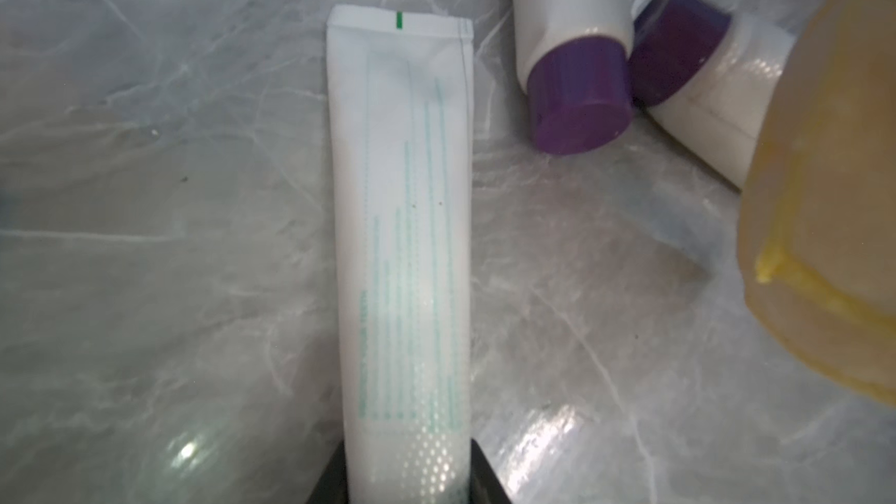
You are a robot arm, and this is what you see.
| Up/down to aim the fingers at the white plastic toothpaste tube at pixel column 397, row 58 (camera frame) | Up. |
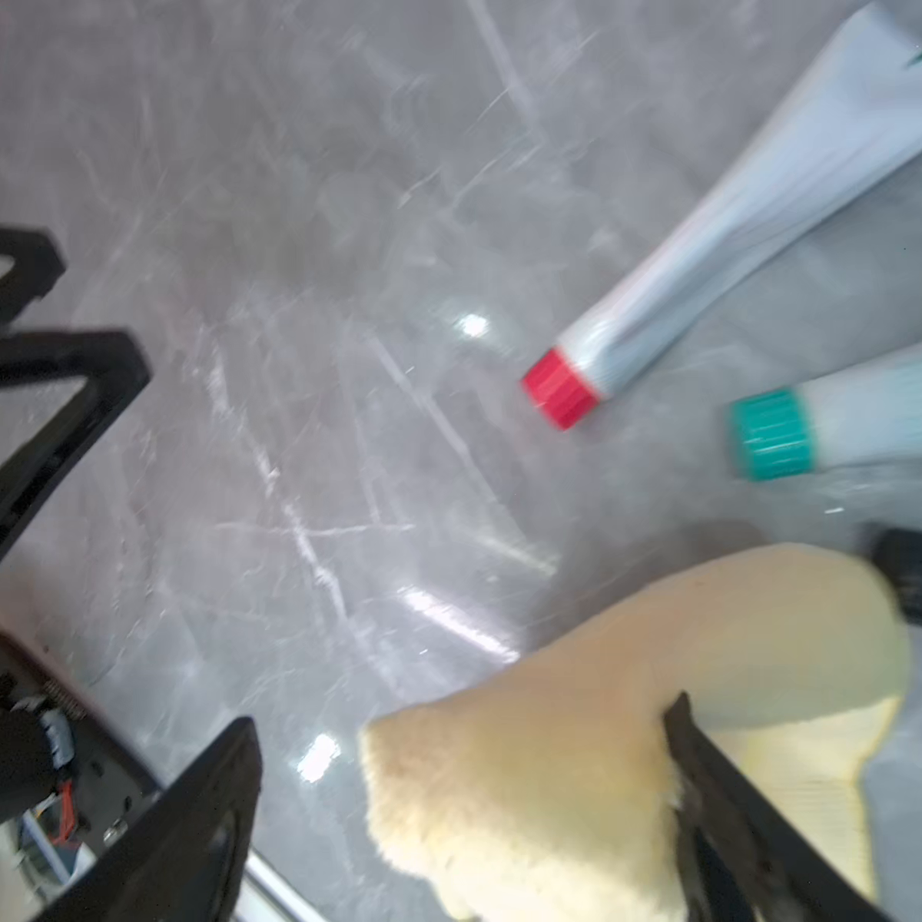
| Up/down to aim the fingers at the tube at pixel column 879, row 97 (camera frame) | Up. |
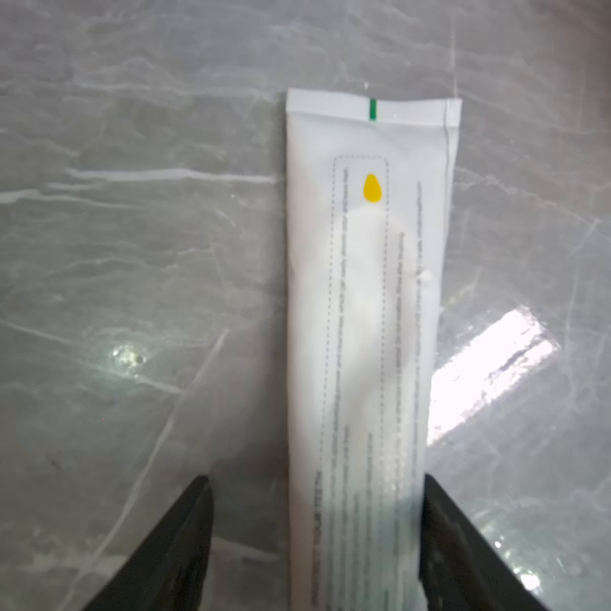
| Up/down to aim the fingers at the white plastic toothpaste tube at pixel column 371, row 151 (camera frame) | Up. |
